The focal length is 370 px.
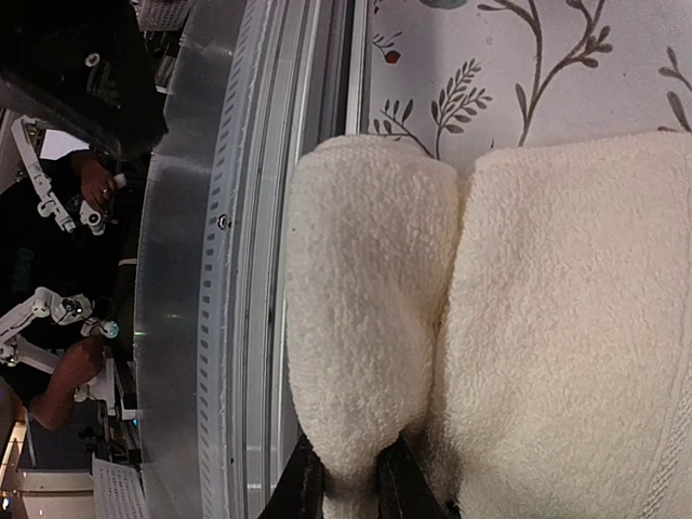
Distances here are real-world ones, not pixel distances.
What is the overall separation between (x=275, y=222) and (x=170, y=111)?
445mm

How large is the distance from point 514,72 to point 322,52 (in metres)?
0.112

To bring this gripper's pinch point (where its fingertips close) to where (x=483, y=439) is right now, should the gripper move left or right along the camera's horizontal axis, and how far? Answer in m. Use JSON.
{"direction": "right", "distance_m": 0.030}

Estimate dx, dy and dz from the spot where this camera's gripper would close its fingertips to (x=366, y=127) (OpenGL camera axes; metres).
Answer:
(0.006, 0.102, -0.042)

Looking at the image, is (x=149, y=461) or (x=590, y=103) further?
(x=149, y=461)

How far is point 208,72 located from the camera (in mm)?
339

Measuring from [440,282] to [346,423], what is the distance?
0.038 meters

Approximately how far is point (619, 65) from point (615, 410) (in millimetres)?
79

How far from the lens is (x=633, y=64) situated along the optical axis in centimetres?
6.2

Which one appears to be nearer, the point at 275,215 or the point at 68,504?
the point at 275,215

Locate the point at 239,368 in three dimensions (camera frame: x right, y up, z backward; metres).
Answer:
(-0.063, -0.064, -0.200)

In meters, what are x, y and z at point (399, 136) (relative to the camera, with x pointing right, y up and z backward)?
(0.018, 0.041, -0.121)

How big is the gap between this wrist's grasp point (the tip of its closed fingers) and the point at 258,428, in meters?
0.107

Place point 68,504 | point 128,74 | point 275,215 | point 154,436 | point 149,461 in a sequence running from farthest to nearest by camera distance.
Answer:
point 68,504 → point 149,461 → point 154,436 → point 275,215 → point 128,74

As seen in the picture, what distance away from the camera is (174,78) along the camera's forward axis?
532mm

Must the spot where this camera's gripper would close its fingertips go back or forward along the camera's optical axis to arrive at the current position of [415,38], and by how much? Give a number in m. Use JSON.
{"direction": "forward", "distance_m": 0.025}

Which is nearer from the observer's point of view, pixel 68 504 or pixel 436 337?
pixel 436 337

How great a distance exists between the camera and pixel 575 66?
7.4 cm

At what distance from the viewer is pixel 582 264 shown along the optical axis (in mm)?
66

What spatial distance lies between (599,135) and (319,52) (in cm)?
14.7

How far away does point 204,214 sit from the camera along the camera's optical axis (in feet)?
0.882

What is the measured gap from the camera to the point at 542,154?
0.073 meters

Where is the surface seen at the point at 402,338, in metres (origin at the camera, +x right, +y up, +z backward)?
(0.012, -0.018, -0.079)

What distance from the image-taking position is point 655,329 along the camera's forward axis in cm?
5.4

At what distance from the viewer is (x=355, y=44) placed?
14.7 centimetres

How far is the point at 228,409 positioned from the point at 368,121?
184 millimetres

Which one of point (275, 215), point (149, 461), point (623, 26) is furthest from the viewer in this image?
point (149, 461)
